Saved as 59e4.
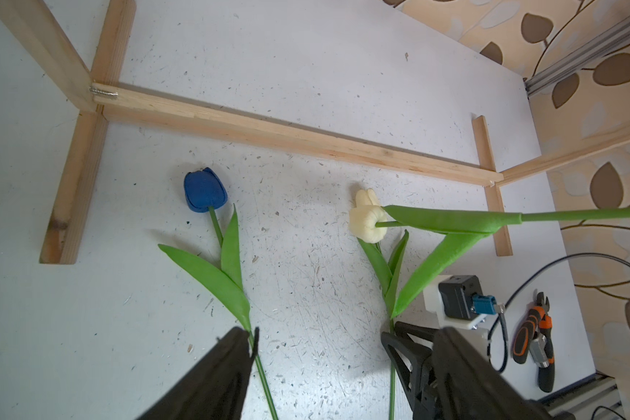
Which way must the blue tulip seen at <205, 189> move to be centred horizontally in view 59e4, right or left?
right
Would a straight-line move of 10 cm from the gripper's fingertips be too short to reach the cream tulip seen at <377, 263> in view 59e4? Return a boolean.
true
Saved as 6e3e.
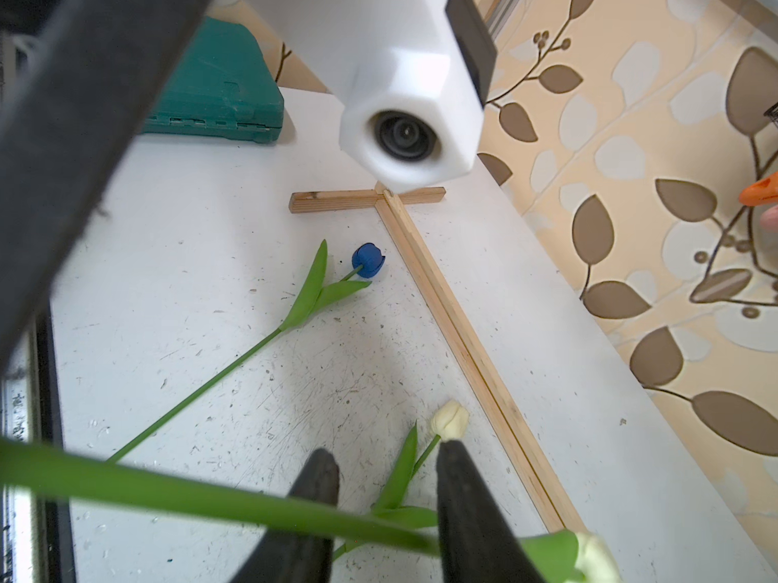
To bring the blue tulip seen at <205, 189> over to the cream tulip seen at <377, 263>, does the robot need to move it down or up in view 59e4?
down
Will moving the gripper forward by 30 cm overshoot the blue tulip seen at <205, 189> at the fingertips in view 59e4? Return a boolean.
true
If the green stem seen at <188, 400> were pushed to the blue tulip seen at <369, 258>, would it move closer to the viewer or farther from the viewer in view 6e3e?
farther
